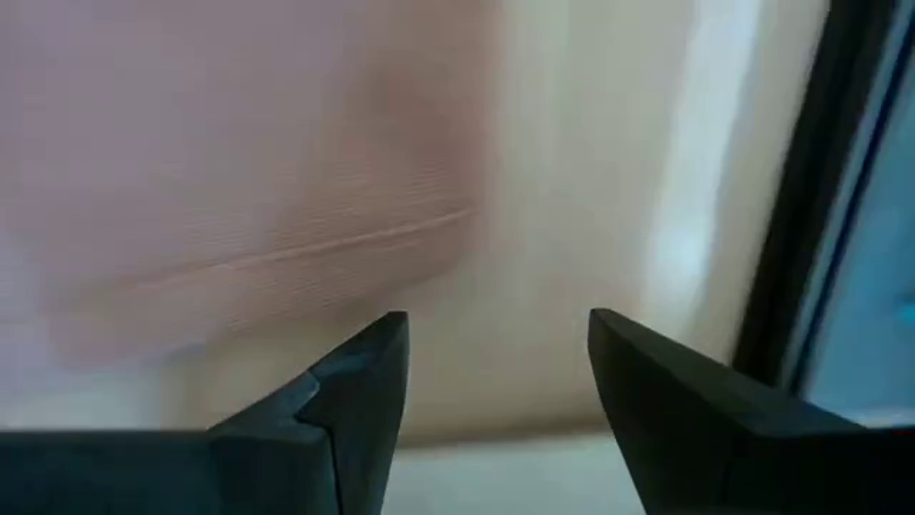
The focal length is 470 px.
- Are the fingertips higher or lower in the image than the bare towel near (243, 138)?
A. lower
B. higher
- A
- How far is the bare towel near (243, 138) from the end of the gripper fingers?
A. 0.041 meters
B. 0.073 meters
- B
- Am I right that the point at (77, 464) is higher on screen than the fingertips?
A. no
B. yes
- A
